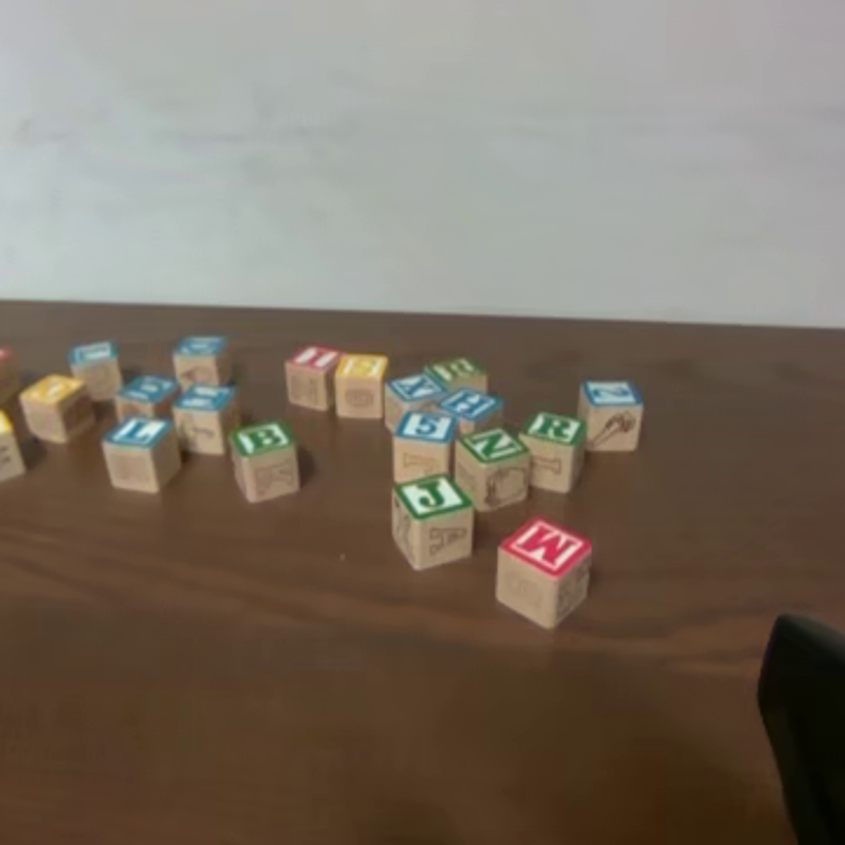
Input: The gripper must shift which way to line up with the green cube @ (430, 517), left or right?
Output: right
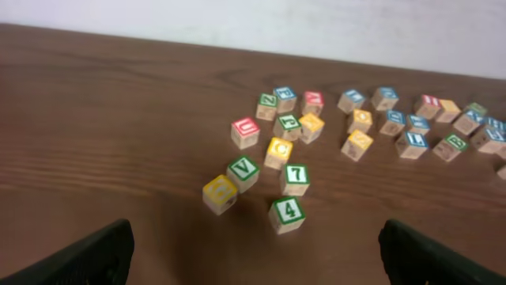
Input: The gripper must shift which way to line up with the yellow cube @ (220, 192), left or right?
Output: left
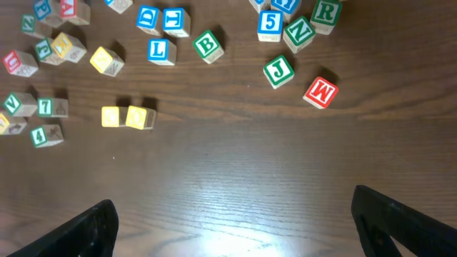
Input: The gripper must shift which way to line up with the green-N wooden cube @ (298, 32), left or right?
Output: right
